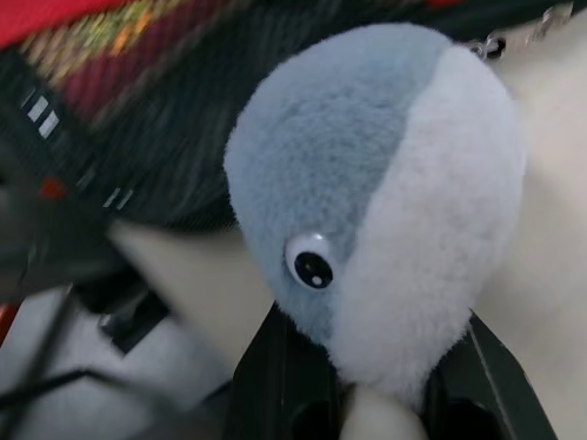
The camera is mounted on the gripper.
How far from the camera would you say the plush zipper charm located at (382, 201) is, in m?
0.060m.

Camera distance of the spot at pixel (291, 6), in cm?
14.5cm.

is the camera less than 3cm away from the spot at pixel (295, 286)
No.

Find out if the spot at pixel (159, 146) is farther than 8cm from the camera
Yes.

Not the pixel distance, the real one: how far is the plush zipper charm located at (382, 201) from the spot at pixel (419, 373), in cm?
2.5cm.

